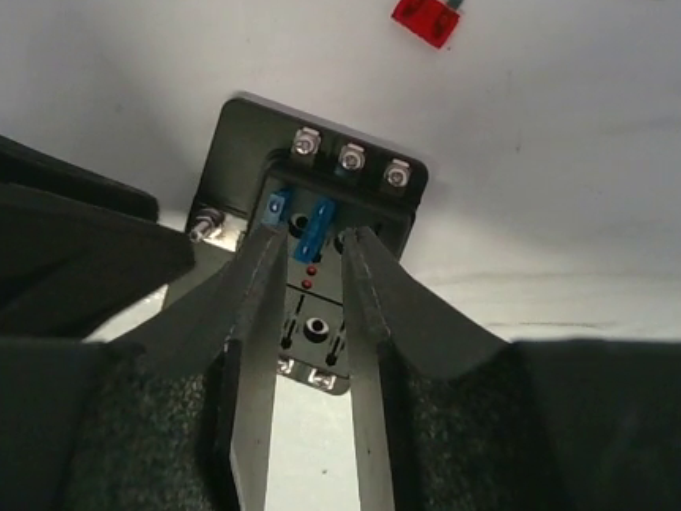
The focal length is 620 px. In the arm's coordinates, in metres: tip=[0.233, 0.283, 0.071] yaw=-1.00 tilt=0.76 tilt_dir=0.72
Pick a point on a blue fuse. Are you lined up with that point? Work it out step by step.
Blue fuse: pixel (315, 231)
Spot straight below the gripper: (326, 206)
Error right in the picture ≈ -0.004 m
Error up in the picture ≈ -0.008 m
Picture right, in the arm's axes = (cos(yaw), sin(yaw)) = (cos(-1.00), sin(-1.00)) = (0.540, -0.841)
Picture up, in the arm's axes = (-sin(yaw), cos(yaw)) = (0.841, 0.540)
Move = error right × picture right + error up × picture up = -0.004 × (0.540, -0.841) + (-0.008) × (0.841, 0.540) = (-0.009, -0.001) m
Target = tip + move = (0.233, 0.283) + (-0.009, -0.001) = (0.224, 0.282) m
Length of the move = √((-0.009)² + (-0.001)²) = 0.009 m
Lined up (within 0.02 m)? 0.009 < 0.02, so yes
